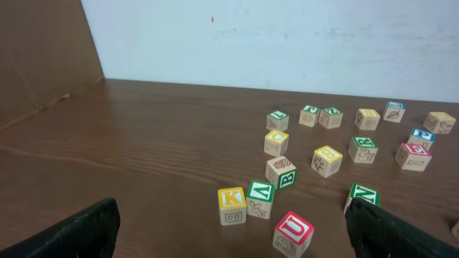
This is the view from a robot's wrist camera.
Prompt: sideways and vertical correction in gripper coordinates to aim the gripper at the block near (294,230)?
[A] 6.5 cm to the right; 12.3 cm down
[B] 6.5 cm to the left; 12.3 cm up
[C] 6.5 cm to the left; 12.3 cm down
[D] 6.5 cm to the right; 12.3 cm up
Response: [A] 6.5 cm to the right; 12.3 cm down

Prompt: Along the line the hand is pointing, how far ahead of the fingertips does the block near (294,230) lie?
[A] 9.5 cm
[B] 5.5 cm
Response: [A] 9.5 cm

